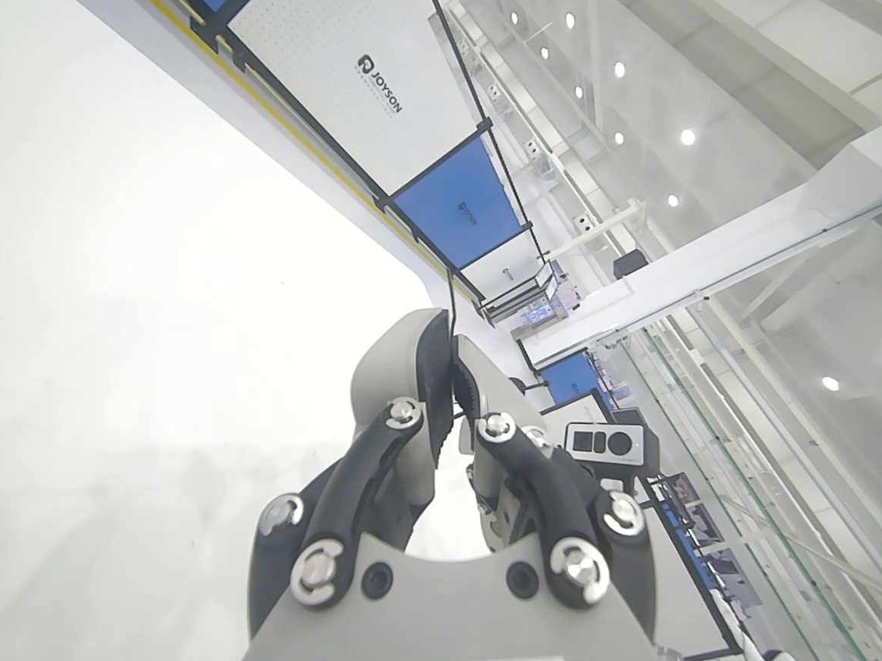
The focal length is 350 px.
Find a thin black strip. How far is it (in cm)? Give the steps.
Pixel: (484, 124)
Opposite edges: (393, 199), (490, 121)
Span in pixels = sqrt((490 - 393)^2 + (199 - 121)^2) = 124 px
Physical span: about 88.4 cm
Distance = focal length * physical span / span in pixels = 350 * 88.4 / 124 = 249.5 cm
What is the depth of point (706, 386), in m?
4.616
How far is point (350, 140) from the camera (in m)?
2.179
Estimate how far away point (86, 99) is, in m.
0.243
